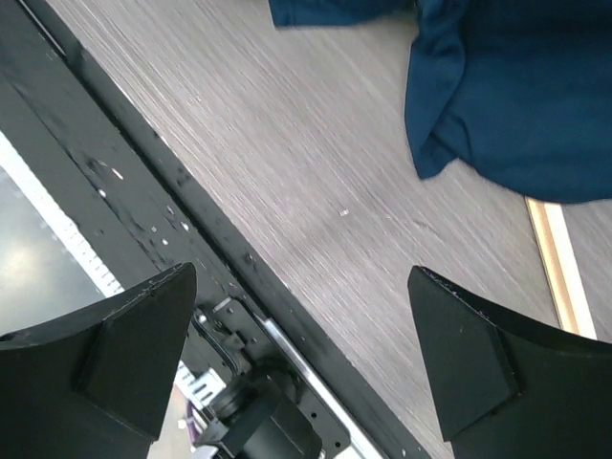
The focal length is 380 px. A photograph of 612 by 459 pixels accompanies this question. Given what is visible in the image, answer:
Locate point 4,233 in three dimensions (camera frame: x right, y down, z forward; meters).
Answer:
(-0.339, 0.005, 0.414)

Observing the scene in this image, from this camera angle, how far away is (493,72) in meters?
0.31

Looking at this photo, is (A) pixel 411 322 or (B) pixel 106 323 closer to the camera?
(B) pixel 106 323

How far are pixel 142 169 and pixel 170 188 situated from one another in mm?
35

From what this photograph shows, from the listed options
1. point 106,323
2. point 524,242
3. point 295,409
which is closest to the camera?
point 106,323

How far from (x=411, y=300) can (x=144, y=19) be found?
410 millimetres

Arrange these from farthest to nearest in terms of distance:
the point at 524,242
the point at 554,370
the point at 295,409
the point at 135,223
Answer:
the point at 135,223, the point at 524,242, the point at 295,409, the point at 554,370

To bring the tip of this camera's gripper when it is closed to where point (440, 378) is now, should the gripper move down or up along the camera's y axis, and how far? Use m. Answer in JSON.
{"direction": "down", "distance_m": 0.028}

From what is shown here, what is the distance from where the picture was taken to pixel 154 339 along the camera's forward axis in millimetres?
110

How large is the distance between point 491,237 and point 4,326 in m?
0.54

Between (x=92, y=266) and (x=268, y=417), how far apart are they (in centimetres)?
26.9

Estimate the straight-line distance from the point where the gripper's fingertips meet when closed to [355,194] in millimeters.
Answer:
246

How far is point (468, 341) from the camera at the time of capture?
0.10 m

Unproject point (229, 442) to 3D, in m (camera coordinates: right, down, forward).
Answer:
(-0.051, 0.141, 0.245)

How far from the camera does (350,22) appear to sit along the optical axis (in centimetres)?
37.1

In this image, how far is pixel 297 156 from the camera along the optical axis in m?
0.39

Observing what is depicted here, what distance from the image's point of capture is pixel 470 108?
0.33 meters

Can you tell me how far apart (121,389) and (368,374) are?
0.34m

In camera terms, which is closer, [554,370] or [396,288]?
[554,370]

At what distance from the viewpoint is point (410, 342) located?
15.27 inches

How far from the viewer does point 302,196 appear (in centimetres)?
38.9

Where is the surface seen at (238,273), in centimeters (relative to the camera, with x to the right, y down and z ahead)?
(-7.5, 4.9, 40.7)

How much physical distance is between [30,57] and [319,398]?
48.1 cm

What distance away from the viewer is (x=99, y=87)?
41.0cm

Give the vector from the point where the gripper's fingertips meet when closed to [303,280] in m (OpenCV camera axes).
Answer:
(-0.001, 0.036, 0.244)

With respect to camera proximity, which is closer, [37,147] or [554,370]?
[554,370]

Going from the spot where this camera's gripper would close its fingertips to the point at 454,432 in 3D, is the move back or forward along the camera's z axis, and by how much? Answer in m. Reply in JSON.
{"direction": "back", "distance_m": 0.045}
